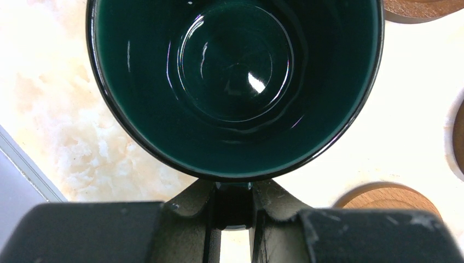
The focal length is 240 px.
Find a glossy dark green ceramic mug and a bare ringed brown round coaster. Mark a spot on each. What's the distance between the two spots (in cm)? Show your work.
Glossy dark green ceramic mug: pixel (236, 79), depth ≈ 14.0 cm
Bare ringed brown round coaster: pixel (405, 11), depth ≈ 15.5 cm
Offset across the image ≈ 12.3 cm
Depth offset = 15.5 − 14.0 = 1.5 cm
Total distance = √(offset across the image² + depth offset²) = √(12.3² + 1.5²) = 12.4 cm
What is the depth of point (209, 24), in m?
0.14
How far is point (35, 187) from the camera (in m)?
0.24
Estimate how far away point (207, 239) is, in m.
0.08
